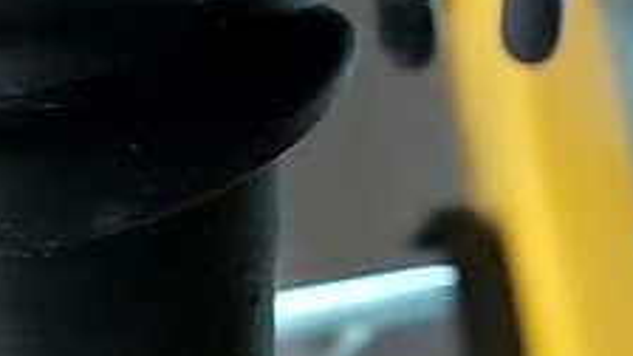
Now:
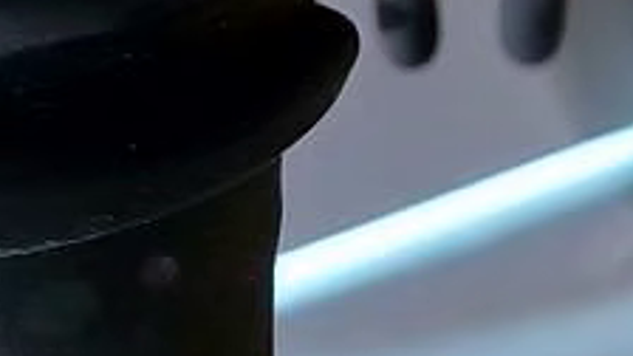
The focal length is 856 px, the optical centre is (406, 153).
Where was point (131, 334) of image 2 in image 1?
on the gripper
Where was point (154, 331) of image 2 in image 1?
on the gripper
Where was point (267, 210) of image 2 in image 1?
on the gripper
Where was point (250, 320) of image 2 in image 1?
on the gripper
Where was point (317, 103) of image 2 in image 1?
on the gripper
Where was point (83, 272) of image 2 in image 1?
on the gripper
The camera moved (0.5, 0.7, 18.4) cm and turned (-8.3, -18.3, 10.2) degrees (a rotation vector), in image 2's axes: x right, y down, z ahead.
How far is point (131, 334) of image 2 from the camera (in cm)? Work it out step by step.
In image 1: it moves with the camera, so can't triangulate
Depth by eye ~ 7.4 cm
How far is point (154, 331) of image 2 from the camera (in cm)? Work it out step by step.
In image 1: it moves with the camera, so can't triangulate
Depth by eye ~ 7.5 cm
